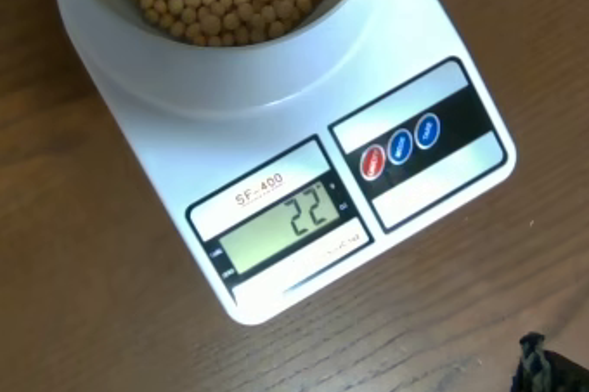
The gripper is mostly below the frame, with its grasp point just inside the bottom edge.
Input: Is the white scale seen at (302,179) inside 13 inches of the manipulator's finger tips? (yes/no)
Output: Yes
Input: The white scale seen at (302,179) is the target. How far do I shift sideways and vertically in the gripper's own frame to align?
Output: 0.9 inches right, 1.4 inches down
